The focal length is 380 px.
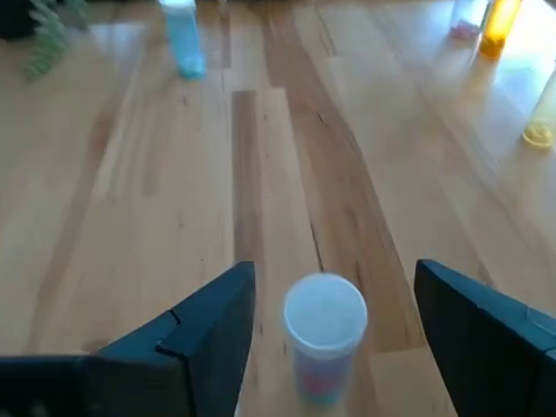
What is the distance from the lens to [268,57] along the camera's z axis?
357 mm

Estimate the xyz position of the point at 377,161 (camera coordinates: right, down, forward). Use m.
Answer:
(0.067, -0.032, 0.254)

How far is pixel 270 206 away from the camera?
23.2cm

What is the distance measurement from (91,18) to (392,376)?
0.464 m

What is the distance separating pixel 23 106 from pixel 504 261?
1.189 ft

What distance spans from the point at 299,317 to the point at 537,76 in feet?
1.097

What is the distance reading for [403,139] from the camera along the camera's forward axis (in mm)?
268

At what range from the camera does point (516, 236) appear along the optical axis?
0.677ft

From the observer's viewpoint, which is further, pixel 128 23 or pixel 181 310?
pixel 128 23

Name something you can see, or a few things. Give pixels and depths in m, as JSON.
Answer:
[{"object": "small pink bottle", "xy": [325, 333], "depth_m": 0.114}]

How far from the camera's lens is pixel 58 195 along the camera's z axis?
0.810 feet

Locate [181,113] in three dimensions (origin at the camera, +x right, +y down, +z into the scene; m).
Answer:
(-0.074, -0.073, 0.301)

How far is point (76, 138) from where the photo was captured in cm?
28.5

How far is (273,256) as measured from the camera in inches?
8.15

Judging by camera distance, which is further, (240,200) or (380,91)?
(380,91)

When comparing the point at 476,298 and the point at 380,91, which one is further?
the point at 380,91

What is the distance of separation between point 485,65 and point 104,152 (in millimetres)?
327

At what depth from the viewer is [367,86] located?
0.316 meters
